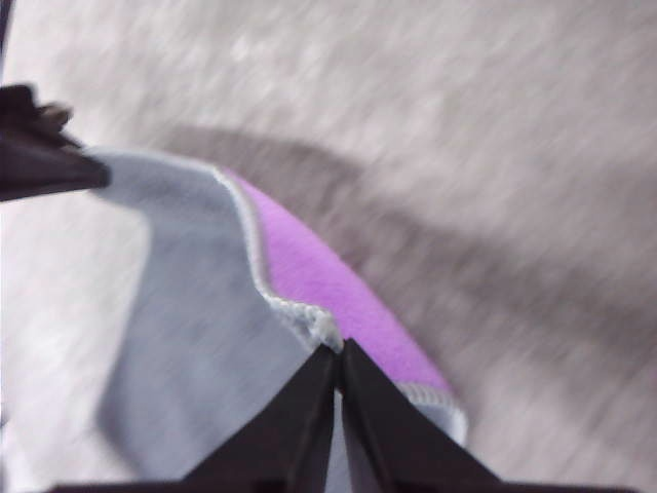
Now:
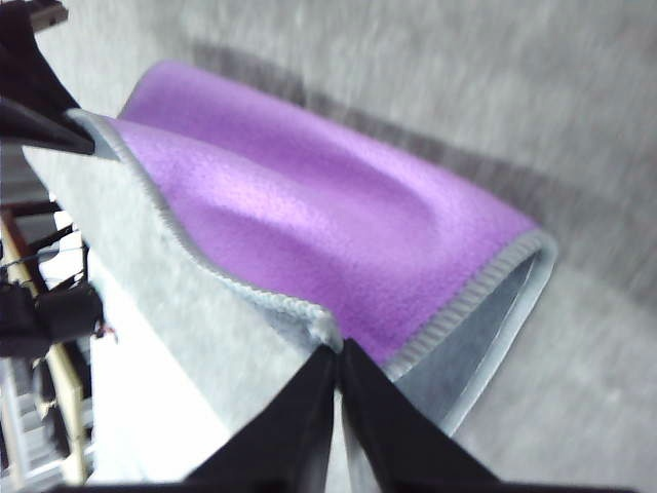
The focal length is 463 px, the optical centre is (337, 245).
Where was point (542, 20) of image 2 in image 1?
[413, 319]
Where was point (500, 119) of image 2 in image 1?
hidden
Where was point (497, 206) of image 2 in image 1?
hidden
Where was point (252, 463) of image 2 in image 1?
on the gripper
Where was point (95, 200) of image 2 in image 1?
[21, 376]
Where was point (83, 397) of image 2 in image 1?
out of view
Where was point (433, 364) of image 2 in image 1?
out of view
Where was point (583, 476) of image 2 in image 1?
out of view
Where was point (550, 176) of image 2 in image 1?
hidden
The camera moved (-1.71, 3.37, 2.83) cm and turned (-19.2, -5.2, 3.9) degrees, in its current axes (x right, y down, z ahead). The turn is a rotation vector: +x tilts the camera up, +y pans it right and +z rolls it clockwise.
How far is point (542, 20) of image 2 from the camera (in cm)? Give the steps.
Same point in image 1: (413, 319)
Lens distortion: small
With the camera's turn undone = (413, 319) rotated by (19.2, 5.2, -3.9) degrees = (457, 155)
Parallax in y = 155 - 20 = 135 px
Pixels from centre = 155 - 245 = -90 px
Depth = (focal length * move down - pixels from centre * move ahead) / parallax = (463 * 3.37 - (-90) * 2.83) / 135 = (1560.31 - (-254.7)) / 135 = 1815.01 / 135 = 13.4 cm
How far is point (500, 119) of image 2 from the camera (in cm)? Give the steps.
Same point in image 1: hidden, so can't triangulate
Depth ~ 15.0 cm
